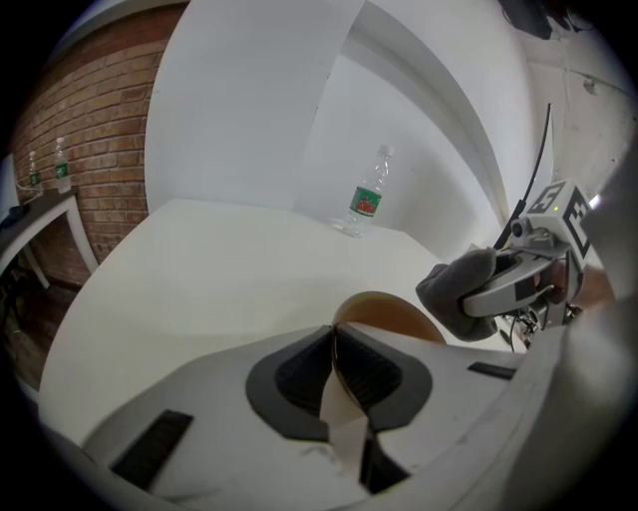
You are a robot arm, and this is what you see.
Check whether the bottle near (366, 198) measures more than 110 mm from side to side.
no
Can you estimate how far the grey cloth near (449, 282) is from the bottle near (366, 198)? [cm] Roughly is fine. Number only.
26
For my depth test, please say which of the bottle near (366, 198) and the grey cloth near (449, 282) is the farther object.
bottle
